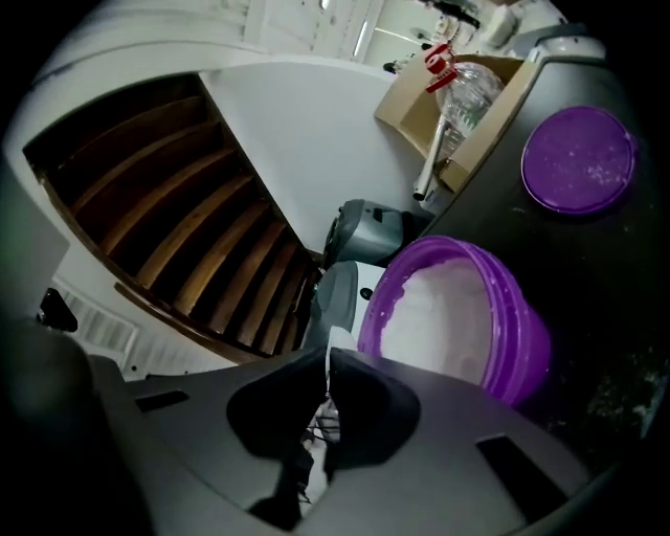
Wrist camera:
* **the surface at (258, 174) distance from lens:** 1185 mm
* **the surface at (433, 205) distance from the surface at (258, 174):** 1369 mm
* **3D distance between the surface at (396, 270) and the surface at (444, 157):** 502 mm
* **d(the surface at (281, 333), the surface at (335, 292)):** 1197 mm
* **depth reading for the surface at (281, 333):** 1447 mm
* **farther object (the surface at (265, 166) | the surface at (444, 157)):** The surface at (265, 166)
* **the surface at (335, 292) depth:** 505 mm
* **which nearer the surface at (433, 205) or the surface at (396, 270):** The surface at (396, 270)
